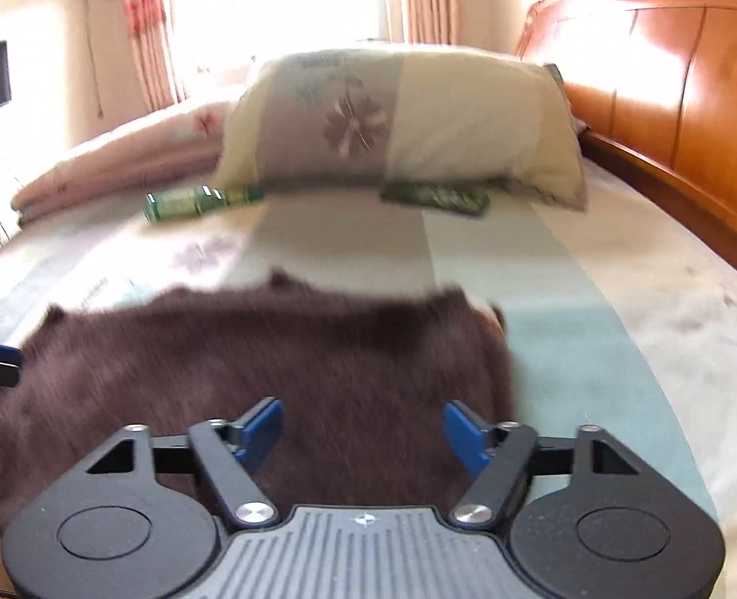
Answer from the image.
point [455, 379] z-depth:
19.8 cm
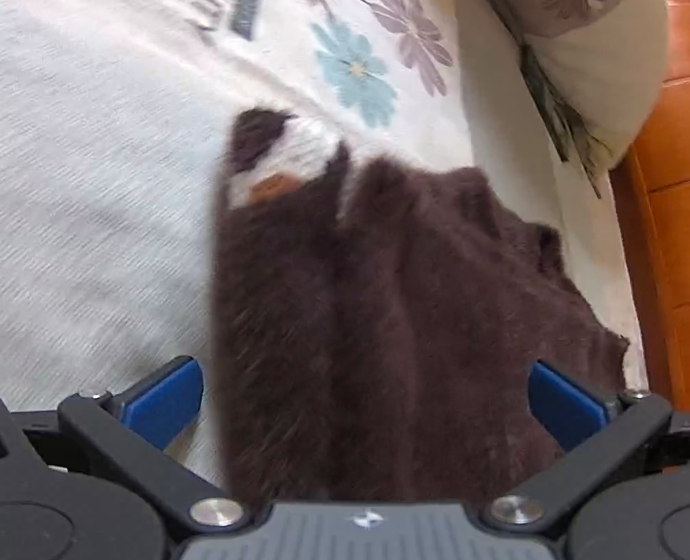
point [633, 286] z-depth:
90.1 cm
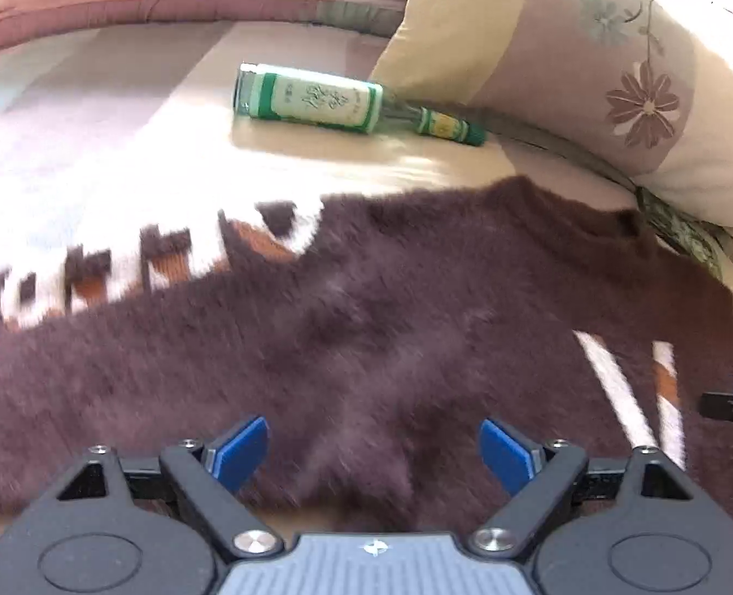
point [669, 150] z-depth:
34.2 cm
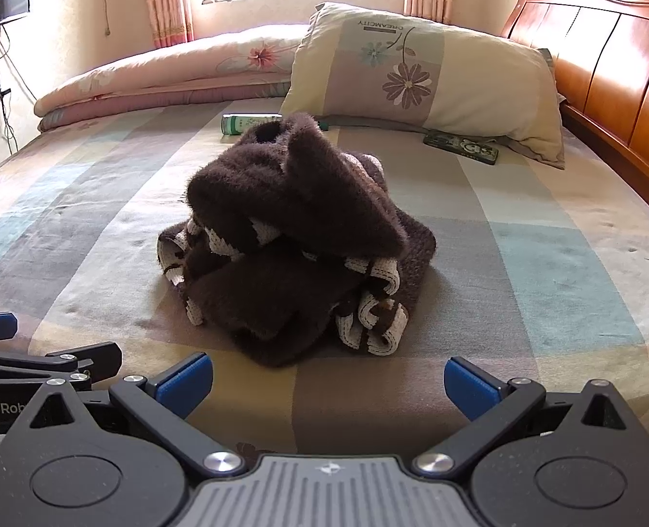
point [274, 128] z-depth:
35.5 cm
